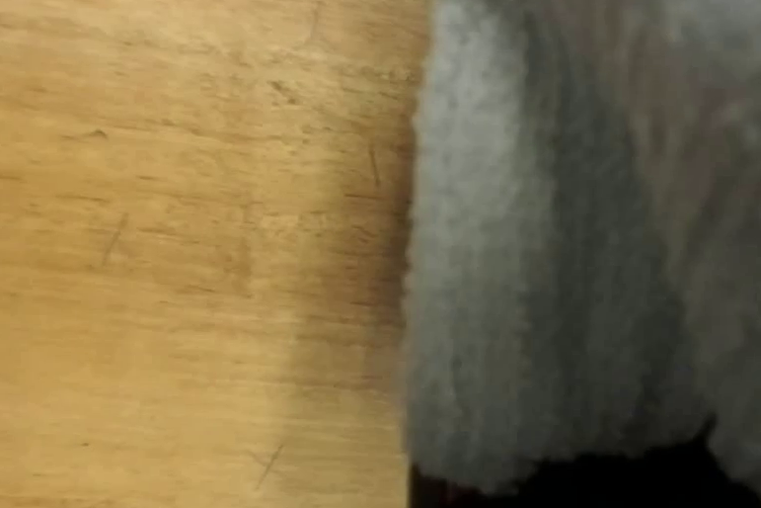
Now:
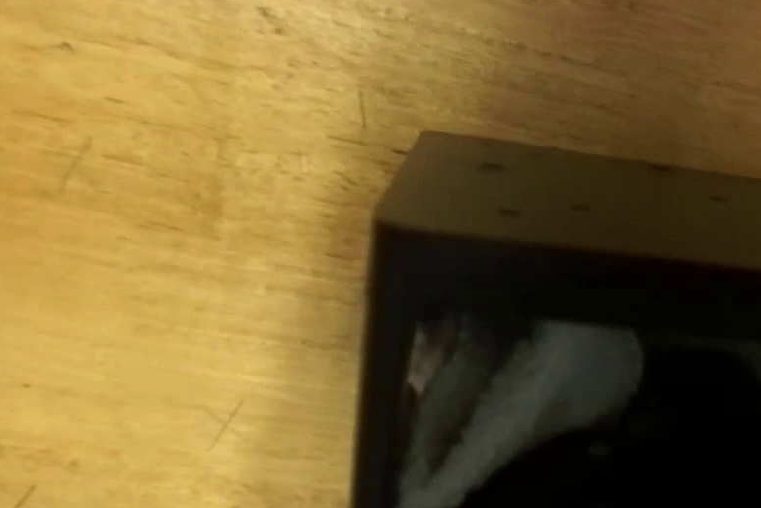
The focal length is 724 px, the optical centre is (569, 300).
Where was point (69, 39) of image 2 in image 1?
[102, 126]
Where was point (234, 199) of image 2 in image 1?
[262, 258]
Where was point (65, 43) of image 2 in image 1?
[99, 131]
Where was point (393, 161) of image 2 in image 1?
[405, 212]
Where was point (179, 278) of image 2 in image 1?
[217, 335]
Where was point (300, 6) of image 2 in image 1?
[310, 77]
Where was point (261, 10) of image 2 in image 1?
[273, 84]
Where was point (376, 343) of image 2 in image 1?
moved
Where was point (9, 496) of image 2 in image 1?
out of view
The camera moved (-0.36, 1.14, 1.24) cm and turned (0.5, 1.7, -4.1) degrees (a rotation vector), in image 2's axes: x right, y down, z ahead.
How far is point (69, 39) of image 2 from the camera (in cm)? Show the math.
In image 1: (102, 126)
Lens distortion: small
With the camera's turn undone = (102, 126) rotated by (-0.5, -1.7, 4.1) degrees = (86, 95)
Shift in y = 95 − 39 = 56 px
Pixels from centre = 95 − 300 = -205 px
Depth = (focal length × move down − pixels from centre × move ahead) / shift = (724 × 1.14 − (-205) × 1.24) / 56 = (825.36 − (-254.2)) / 56 = 1079.56 / 56 = 19.3 cm
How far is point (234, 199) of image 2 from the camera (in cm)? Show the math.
In image 1: (262, 258)
Lens distortion: small
With the camera's turn undone = (262, 258) rotated by (-0.5, -1.7, 4.1) degrees = (240, 241)
Shift in y = 241 − 199 = 42 px
Pixels from centre = 241 − 300 = -59 px
Depth = (focal length × move down − pixels from centre × move ahead) / shift = (724 × 1.14 − (-59) × 1.24) / 42 = (825.36 − (-73.16)) / 42 = 898.52 / 42 = 21.4 cm
